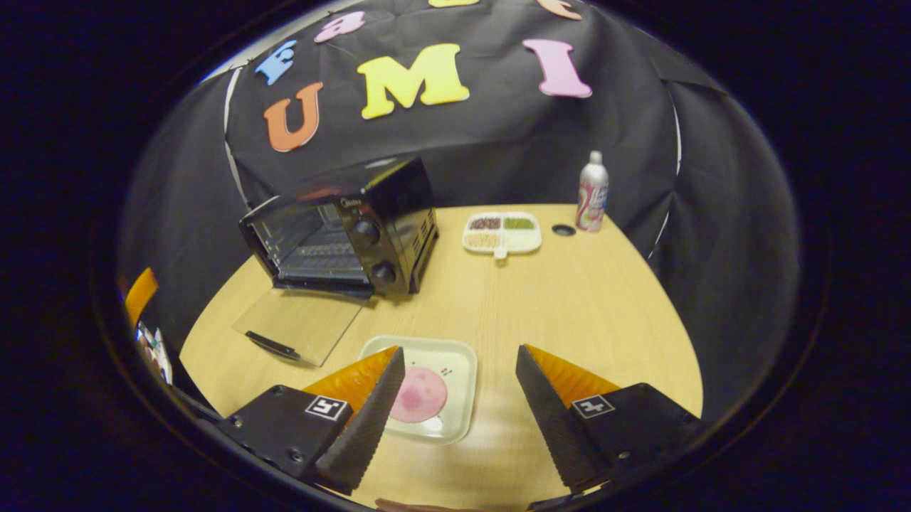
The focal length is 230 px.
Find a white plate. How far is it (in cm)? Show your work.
Position in the image: (520, 240)
Endpoints: (462, 235), (541, 235)
Size in the image = 541 - 462 = 79 px
True size: about 16.1 cm
Distance = focal length * true size / size in the image = 230 * 16.1 / 79 = 46.9 cm
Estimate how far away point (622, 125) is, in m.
0.458
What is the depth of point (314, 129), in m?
0.569
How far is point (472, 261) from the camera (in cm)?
42.1
